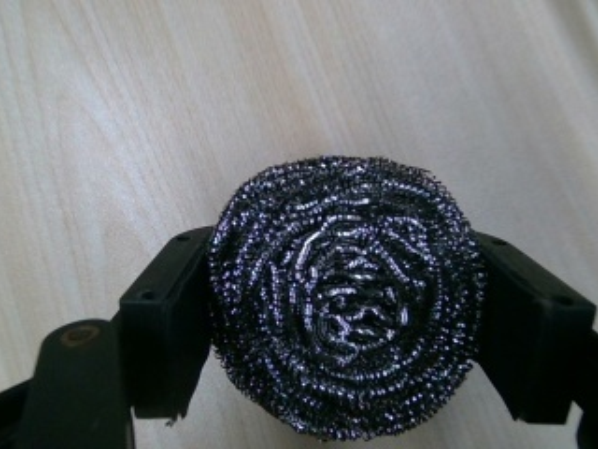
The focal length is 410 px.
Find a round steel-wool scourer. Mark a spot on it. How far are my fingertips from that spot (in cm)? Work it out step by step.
Where the fingertips would meet: pixel (326, 248), depth ≈ 11.2 cm
Round steel-wool scourer: pixel (348, 274), depth ≈ 6.4 cm
Forward = object depth − fingertip depth = 6.4 − 11.2 = -4.8 cm
Right of the fingertips ≈ 0.0 cm
Down from the fingertips ≈ 0.1 cm
Distance = √(forward² + right² + down²) = √((-4.8)² + 0.0² + 0.1²) = 4.8 cm
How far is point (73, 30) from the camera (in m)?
0.127
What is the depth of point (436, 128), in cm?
12.1
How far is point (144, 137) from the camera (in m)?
0.124
